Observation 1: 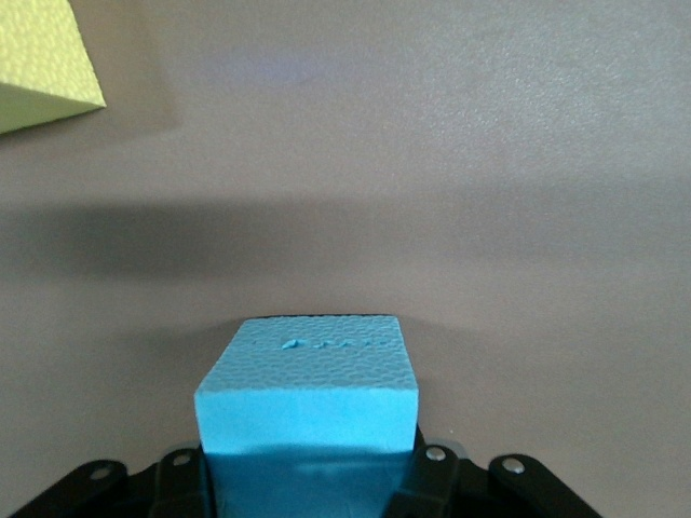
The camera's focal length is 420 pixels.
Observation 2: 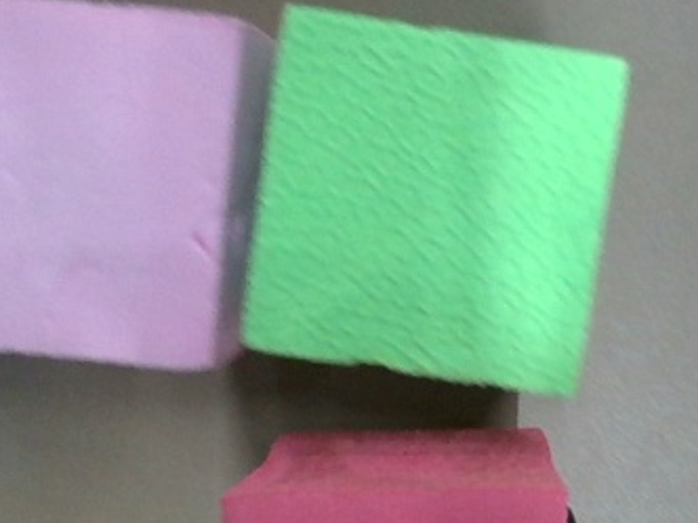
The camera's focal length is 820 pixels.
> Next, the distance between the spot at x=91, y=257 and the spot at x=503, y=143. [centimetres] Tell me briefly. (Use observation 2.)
7.6 cm or so.
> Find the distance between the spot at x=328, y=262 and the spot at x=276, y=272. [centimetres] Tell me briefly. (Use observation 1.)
Roughly 2.1 cm.
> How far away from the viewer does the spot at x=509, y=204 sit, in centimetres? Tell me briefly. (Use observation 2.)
Depth: 14.2 cm.
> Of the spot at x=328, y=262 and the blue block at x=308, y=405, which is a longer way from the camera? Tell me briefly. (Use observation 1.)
That would be the spot at x=328, y=262.
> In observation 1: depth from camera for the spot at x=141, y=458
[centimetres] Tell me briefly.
It's 18.7 cm away.
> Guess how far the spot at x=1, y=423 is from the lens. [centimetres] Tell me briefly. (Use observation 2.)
Maybe 22.1 cm.
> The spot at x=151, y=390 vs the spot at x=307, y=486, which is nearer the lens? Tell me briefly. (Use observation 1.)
The spot at x=307, y=486 is closer to the camera.
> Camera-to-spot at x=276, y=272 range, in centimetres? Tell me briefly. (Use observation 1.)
Maybe 16.7 cm.
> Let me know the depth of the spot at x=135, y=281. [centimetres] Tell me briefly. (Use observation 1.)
The depth is 16.9 cm.
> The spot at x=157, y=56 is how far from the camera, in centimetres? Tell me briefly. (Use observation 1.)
It's about 15.0 cm away.
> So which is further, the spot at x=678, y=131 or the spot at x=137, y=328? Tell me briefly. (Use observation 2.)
The spot at x=678, y=131 sits farther back.
